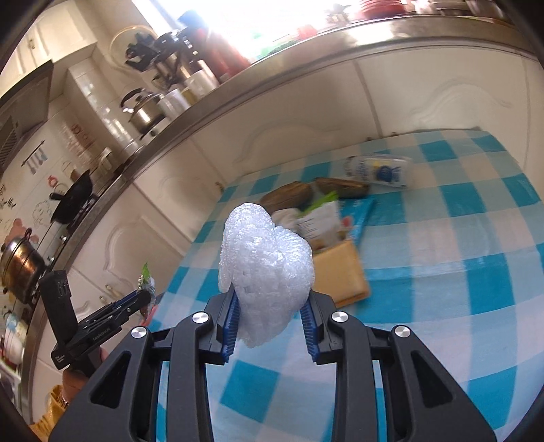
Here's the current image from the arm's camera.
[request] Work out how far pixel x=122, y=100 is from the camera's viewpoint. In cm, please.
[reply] 64 centimeters.
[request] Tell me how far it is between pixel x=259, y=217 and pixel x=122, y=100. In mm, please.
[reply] 1019 millimeters.
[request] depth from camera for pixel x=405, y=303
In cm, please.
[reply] 15 centimeters.
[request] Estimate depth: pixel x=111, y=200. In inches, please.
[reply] 24 inches.
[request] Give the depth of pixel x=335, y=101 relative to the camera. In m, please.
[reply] 0.32 meters.
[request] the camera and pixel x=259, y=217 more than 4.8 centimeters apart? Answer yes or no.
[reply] Yes.
